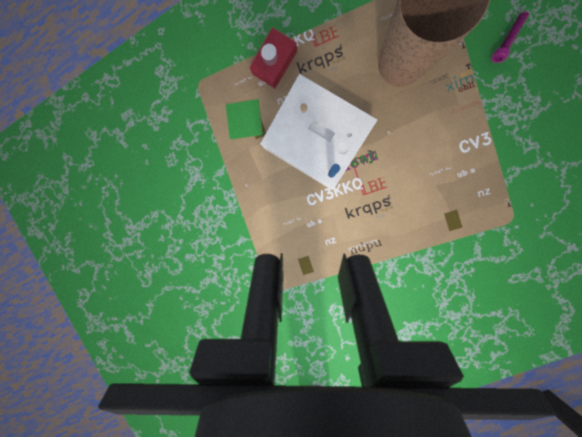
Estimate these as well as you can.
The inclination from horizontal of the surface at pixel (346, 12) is 2 deg.
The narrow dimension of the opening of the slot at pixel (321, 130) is 0.6 in.
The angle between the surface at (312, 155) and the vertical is 90 deg.
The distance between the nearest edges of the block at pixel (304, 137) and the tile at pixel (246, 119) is 0.7 in.
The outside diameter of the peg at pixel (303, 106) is 0.4 in.
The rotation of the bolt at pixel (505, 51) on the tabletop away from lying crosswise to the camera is 63 deg.
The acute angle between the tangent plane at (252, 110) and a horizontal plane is 0 deg.
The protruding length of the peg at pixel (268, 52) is 0.5 in.
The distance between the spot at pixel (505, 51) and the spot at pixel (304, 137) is 12.2 in.
